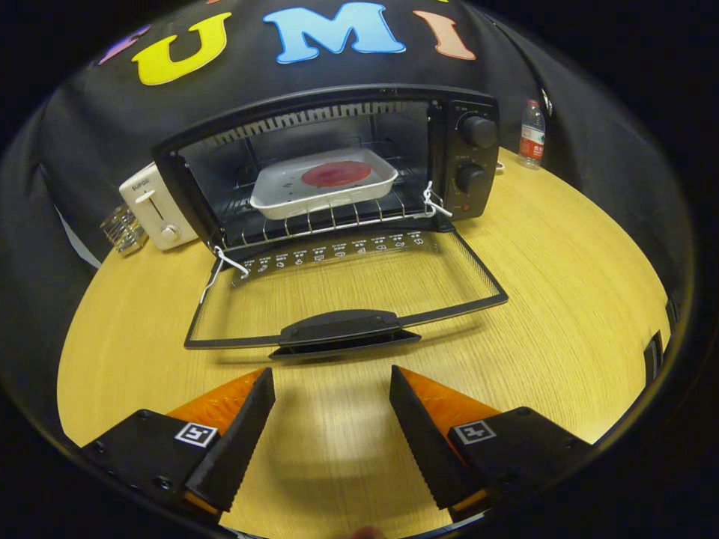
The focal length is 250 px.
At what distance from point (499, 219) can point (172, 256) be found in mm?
497

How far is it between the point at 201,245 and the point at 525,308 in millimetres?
434

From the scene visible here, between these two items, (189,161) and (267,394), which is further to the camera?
(189,161)

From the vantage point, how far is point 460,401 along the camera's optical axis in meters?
0.10

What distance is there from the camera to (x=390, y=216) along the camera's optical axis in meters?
0.25

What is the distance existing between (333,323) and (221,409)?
100 mm

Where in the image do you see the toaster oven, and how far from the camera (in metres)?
(471, 150), 0.202 metres

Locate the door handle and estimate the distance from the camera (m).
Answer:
[340, 329], 0.161 m

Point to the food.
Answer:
(336,174)

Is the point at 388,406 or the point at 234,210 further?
the point at 234,210

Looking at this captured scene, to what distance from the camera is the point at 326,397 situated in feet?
0.53

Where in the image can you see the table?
(561, 299)

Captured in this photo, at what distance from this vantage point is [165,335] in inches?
8.31

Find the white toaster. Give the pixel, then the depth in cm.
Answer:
(156,206), 24.9 cm

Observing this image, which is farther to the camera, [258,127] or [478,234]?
[478,234]

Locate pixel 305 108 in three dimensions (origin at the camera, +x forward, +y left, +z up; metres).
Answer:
(0.142, 0.036, 0.139)

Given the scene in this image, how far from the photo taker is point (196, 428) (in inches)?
2.21

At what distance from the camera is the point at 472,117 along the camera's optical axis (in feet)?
0.55

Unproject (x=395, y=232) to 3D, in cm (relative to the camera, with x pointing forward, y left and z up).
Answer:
(28.4, -4.3, 5.0)

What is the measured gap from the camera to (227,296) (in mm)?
243

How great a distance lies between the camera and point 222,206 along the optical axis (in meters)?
0.24

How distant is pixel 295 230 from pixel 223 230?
0.08 m
